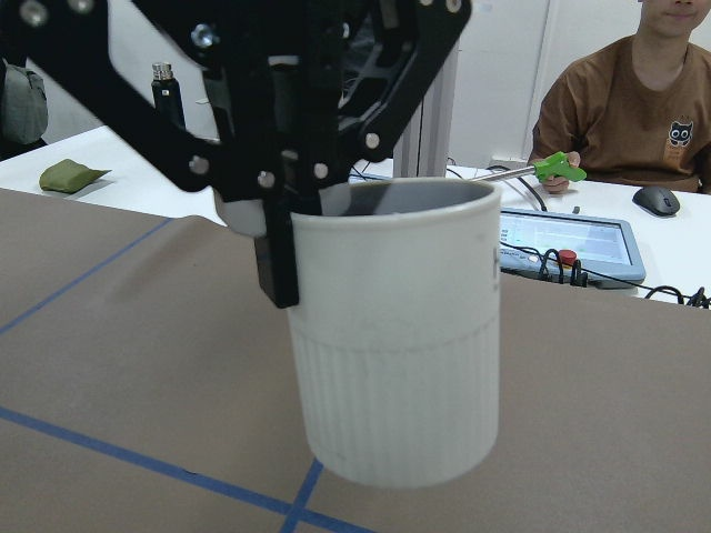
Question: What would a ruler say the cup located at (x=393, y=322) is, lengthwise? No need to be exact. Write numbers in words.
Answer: twelve centimetres

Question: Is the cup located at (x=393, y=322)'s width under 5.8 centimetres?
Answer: nope

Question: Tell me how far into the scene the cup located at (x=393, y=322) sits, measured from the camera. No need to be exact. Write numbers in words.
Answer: seventeen centimetres

